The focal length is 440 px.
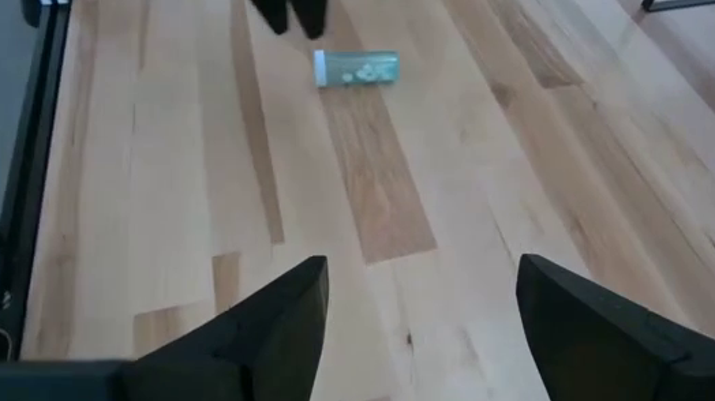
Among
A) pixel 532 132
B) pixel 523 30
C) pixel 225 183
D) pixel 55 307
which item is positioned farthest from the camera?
pixel 523 30

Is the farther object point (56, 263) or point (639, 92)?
point (639, 92)

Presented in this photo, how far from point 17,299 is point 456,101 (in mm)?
306

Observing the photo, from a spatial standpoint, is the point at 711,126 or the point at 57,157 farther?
the point at 711,126

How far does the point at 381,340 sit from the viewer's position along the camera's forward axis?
24.2cm

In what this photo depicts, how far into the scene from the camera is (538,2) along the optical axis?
414mm

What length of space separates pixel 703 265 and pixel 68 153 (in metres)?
0.42

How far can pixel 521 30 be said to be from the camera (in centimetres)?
39.0

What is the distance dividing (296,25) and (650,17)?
0.34 meters

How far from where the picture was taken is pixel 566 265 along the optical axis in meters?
0.27

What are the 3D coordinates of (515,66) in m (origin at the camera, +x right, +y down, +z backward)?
(0.133, -0.113, -0.364)

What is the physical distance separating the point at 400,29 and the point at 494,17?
0.301 ft

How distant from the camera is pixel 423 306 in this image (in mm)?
252

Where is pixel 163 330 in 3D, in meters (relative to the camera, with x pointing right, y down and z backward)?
(-0.104, 0.070, -0.243)

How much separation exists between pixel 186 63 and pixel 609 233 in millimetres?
334

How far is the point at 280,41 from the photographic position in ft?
1.22

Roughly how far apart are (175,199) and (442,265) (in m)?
0.17

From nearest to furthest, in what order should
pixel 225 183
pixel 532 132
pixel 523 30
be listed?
pixel 225 183 < pixel 532 132 < pixel 523 30

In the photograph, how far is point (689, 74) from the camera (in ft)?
1.20

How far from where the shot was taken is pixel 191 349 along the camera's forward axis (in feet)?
0.20

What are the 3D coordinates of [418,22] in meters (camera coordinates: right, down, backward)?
(0.055, -0.159, -0.391)

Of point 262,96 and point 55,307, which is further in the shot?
point 262,96

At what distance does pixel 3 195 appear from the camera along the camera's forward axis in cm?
28.6
